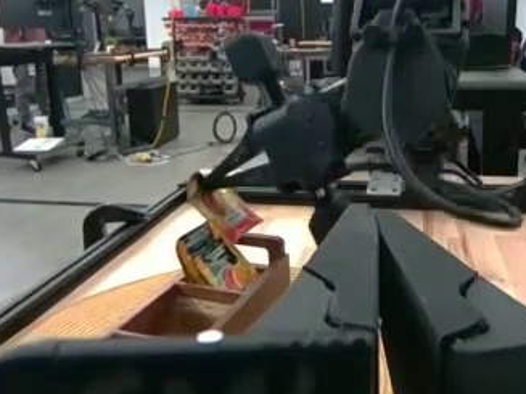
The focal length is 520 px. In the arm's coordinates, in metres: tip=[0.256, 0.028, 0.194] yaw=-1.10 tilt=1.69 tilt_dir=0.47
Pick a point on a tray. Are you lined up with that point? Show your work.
Tray: at (208, 304)
Where the gripper would land if it went straight down: below the image
Offset right in the image: about -0.126 m
Offset up in the image: about 0.314 m
Image right, in the arm's axes = (cos(yaw), sin(yaw)) = (cos(-1.10), sin(-1.10)) = (0.454, -0.891)
Image up, in the arm's axes = (-sin(yaw), cos(yaw)) = (0.891, 0.454)
Move = offset right * image right + offset up * image up = -0.126 * (0.454, -0.891) + 0.314 * (0.891, 0.454) = (0.223, 0.255) m
Goal = tip + move = (0.256, 0.028) + (0.223, 0.255) = (0.479, 0.283) m
Distance to move = sqrt(0.223^2 + 0.255^2) = 0.339 m
Lined up (within 0.02 m)? 0.339 >= 0.02, so no
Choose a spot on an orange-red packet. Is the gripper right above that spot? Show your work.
Orange-red packet: at (229, 216)
Where the gripper would land if it went straight down: below the image
Offset right in the image: about -0.107 m
Offset up in the image: about 0.335 m
Image right, in the arm's axes = (cos(yaw), sin(yaw)) = (cos(-1.10), sin(-1.10)) = (0.454, -0.891)
Image up, in the arm's axes = (-sin(yaw), cos(yaw)) = (0.891, 0.454)
Move = offset right * image right + offset up * image up = -0.107 * (0.454, -0.891) + 0.335 * (0.891, 0.454) = (0.250, 0.247) m
Goal = tip + move = (0.256, 0.028) + (0.250, 0.247) = (0.506, 0.275) m
Distance to move = sqrt(0.250^2 + 0.247^2) = 0.351 m
Lined up (within 0.02 m)? 0.351 >= 0.02, so no
